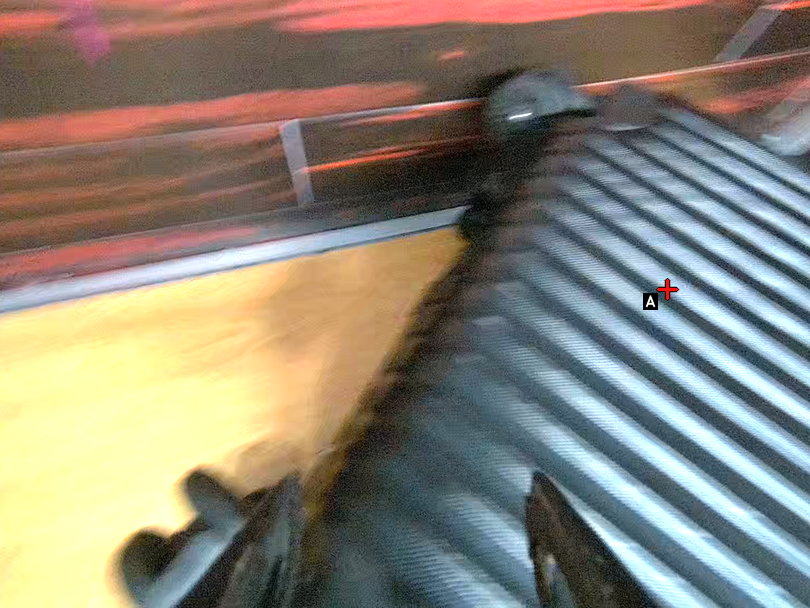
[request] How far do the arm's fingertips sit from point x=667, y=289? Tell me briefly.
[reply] Distance from the fingertips to point x=667, y=289: 180 millimeters.
